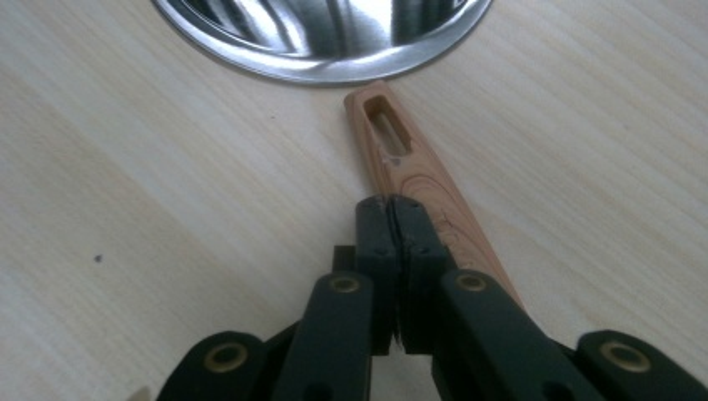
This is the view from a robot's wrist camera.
<question>The spot at (65, 216) — depth? Report lengths in cm.</question>
<answer>11.6 cm</answer>
<question>Is the spot at (57, 244) less than 6 cm out from the lens? Yes or no?</question>
<answer>no</answer>
<question>i need the depth for the spot at (146, 238)
Report lengths in cm.</question>
<answer>11.6 cm</answer>
<question>Give me the range from the camera to the spot at (206, 69). Report lengths in cm.</question>
<answer>12.9 cm</answer>
